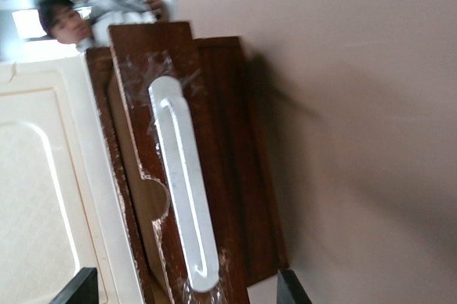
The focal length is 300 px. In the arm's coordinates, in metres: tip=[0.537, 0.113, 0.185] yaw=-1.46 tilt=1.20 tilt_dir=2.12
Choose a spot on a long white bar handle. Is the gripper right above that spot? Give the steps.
Long white bar handle: at (186, 196)
Where the gripper would land: (429, 171)
Error right in the picture ~ -0.106 m
Error up in the picture ~ -0.050 m
Picture right, in the arm's axes = (cos(yaw), sin(yaw)) = (cos(-1.46), sin(-1.46)) = (0.111, -0.994)
Picture up, in the arm's axes = (-sin(yaw), cos(yaw)) = (0.994, 0.111)
Move = error right * picture right + error up * picture up = -0.106 * (0.111, -0.994) + (-0.050) * (0.994, 0.111) = (-0.061, 0.100) m
Target = tip + move = (0.537, 0.113) + (-0.061, 0.100) = (0.476, 0.213) m
Distance to move = sqrt((-0.061)**2 + 0.100**2) = 0.117 m
Lined up (within 0.02 m)? 0.117 >= 0.02, so no
